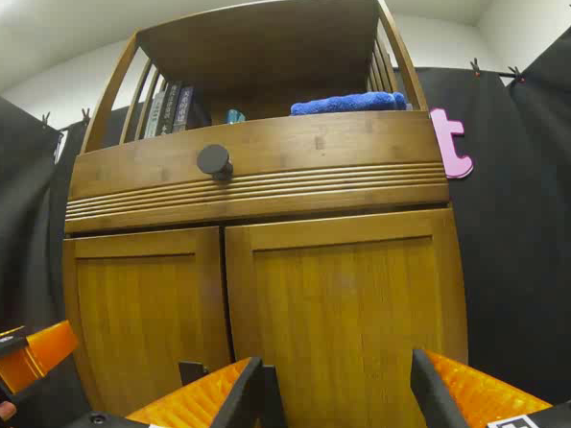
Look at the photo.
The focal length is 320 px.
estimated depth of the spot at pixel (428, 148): 37.1 centimeters
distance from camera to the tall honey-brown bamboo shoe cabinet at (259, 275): 35.4 centimeters
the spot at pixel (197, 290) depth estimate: 36.3 centimeters
